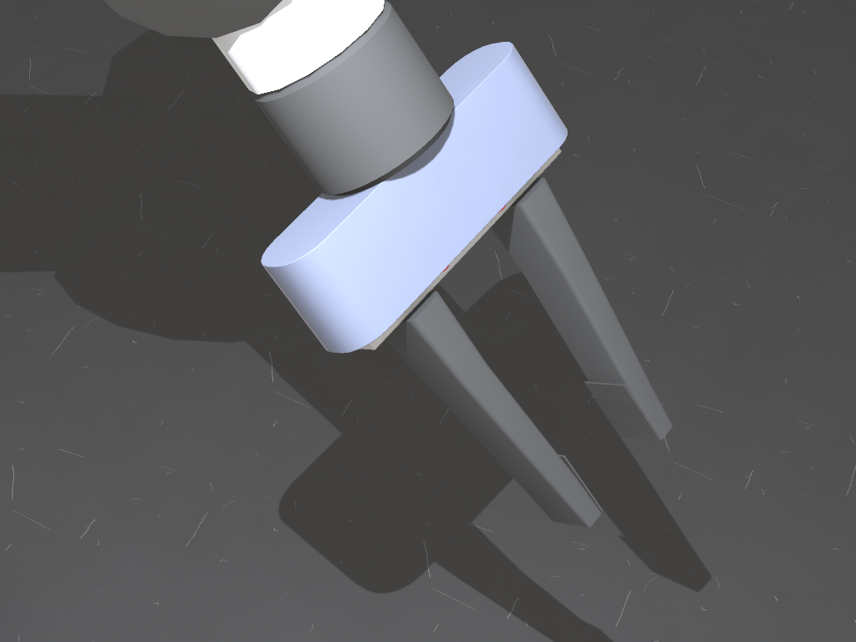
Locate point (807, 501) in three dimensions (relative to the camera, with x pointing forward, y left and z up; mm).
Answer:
(938, -198, -95)

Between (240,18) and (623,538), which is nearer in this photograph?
(240,18)

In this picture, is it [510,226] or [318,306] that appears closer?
[318,306]

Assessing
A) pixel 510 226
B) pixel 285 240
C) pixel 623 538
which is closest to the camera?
pixel 285 240

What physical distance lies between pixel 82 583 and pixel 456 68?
35.4 centimetres

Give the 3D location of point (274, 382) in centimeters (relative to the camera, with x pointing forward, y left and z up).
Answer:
(98.1, 8.4, -3.4)

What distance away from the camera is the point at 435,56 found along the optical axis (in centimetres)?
118.9

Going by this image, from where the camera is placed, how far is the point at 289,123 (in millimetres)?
620

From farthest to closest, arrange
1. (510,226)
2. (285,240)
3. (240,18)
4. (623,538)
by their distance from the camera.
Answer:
(623,538) → (510,226) → (285,240) → (240,18)

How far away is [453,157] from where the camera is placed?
2.112ft

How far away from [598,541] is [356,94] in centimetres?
37.6

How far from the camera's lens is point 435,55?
3.902ft

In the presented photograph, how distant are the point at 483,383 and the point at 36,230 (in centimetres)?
47.6

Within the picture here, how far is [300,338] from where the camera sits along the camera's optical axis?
1004 millimetres

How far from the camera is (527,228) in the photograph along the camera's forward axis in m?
0.674

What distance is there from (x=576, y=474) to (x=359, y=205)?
0.144 metres

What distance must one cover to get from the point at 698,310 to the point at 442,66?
264 mm

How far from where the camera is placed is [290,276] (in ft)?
2.030

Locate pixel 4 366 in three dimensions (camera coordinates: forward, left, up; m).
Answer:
(0.980, 0.232, -0.025)

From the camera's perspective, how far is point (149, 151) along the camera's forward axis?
111.0 cm

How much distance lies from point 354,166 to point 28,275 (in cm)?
45.8

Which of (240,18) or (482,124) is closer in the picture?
(240,18)

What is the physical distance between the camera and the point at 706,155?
113.0cm
